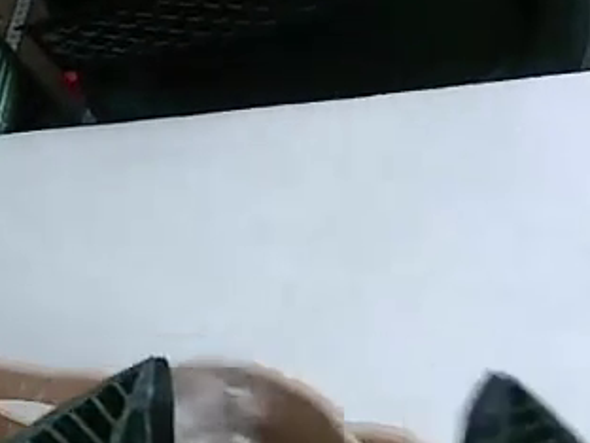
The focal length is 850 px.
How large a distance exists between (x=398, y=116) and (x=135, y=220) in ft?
0.45

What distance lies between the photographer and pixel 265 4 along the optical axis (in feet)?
2.18

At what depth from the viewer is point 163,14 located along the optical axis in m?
0.66

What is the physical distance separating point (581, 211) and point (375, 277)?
0.09 metres

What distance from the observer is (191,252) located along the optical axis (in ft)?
1.30

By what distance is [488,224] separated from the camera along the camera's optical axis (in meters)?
0.38

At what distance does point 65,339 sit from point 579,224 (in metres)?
0.23

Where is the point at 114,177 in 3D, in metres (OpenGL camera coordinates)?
(-0.092, 0.023, -0.430)

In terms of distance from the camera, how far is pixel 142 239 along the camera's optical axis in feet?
1.33

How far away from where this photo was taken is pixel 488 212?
0.38 m

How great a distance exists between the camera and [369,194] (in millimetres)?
394

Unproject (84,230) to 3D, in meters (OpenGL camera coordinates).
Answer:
(-0.105, -0.004, -0.416)

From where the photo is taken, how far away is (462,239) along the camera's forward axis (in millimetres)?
374

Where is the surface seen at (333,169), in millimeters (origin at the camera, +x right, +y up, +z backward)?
(18, 24, -405)

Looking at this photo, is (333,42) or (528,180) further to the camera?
(333,42)

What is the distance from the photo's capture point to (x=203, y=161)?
424 millimetres

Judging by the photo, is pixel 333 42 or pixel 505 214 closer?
pixel 505 214

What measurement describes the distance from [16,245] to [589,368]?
269 mm

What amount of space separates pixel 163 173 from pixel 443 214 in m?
0.14

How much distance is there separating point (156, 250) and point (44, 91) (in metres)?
1.00

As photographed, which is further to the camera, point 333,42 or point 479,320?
point 333,42
